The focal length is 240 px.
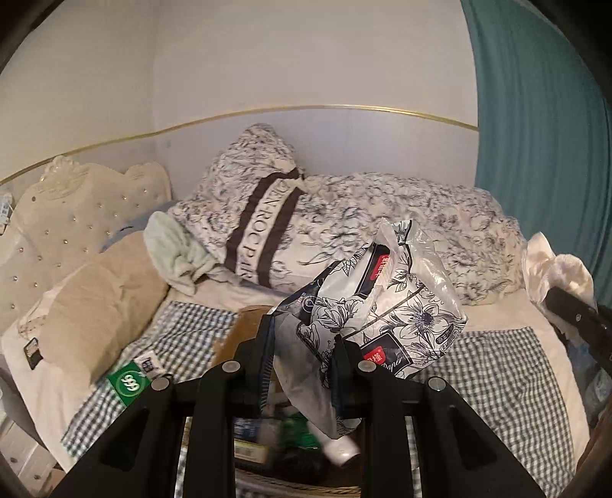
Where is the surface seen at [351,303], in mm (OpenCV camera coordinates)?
(27, 20, 113)

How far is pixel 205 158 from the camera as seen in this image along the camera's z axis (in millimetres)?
1337

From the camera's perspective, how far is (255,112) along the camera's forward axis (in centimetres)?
112.4

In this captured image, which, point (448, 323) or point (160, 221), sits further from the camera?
point (160, 221)

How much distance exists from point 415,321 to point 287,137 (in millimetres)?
1272

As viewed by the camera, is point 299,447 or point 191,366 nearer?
point 299,447

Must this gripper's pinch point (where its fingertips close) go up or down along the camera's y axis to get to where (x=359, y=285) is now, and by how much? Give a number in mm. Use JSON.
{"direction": "up", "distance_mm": 24}

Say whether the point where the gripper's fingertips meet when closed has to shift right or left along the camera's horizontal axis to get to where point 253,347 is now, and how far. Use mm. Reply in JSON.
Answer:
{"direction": "left", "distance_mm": 18}

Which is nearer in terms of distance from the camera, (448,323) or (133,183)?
(448,323)

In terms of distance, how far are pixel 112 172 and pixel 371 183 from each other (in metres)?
1.404

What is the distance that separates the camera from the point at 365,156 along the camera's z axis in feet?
3.625

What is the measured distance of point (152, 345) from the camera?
1.564 feet

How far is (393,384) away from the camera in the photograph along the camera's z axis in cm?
6.7

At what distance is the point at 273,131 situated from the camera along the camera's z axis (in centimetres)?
96.9

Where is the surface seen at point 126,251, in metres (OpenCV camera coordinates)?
(-0.563, -0.037, 0.634)

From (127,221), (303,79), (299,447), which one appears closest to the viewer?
(299,447)

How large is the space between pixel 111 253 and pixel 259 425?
70.7cm

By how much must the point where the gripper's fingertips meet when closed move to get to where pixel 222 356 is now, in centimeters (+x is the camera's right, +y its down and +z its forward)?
(-10.9, 10.3, 18.5)

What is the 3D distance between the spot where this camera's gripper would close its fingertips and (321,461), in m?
0.293

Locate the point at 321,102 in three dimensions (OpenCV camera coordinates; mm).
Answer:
(130, -836, 1024)

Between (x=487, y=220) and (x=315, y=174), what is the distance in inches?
35.18

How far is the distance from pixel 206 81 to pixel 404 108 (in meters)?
1.177

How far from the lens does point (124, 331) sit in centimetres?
44.0

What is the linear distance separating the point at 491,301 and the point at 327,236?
55.0 centimetres

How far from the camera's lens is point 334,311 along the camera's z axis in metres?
0.111

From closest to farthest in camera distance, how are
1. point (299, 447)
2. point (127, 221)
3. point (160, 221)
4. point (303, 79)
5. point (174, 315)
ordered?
point (299, 447), point (174, 315), point (160, 221), point (303, 79), point (127, 221)

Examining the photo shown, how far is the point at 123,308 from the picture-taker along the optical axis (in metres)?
0.480
